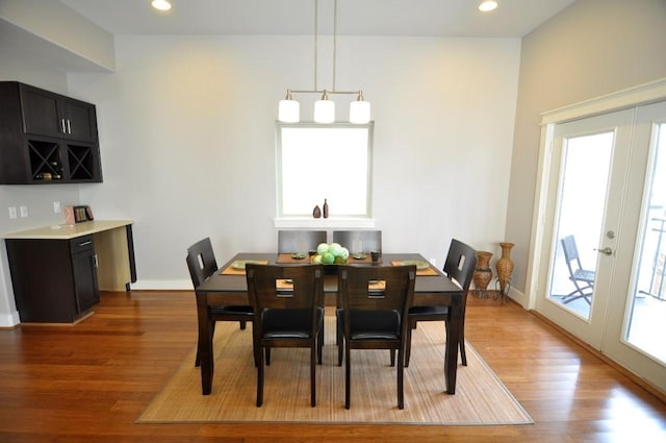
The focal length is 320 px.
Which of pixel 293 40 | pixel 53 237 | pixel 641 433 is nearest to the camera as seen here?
pixel 641 433

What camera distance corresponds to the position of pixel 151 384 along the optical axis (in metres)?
2.28

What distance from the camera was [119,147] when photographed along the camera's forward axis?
3.88 m

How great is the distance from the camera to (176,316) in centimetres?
338

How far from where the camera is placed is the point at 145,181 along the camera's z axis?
3938 millimetres

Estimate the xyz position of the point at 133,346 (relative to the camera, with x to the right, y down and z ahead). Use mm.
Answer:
(-1744, 1093, 2777)

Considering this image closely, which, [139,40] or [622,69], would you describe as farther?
[139,40]

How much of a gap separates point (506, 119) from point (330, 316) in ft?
10.3

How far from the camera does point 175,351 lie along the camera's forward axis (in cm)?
270

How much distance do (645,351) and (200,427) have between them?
3.09 m

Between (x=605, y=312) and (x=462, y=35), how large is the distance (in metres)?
3.18

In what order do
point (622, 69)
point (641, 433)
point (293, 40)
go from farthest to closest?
point (293, 40) → point (622, 69) → point (641, 433)

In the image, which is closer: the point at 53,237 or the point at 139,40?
the point at 53,237

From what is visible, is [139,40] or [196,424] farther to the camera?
[139,40]

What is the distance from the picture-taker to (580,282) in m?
2.98

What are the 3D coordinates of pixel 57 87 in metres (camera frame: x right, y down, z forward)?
(-3.15, -1.53, 3.63)

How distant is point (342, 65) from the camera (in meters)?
3.73

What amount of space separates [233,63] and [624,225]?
13.6 feet

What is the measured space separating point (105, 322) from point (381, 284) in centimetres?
291

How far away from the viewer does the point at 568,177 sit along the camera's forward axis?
312 cm

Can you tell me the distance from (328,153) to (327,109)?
1.64 meters

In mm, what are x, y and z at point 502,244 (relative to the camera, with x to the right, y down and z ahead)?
(2003, 271, 3760)

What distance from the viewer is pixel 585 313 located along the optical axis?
289 cm
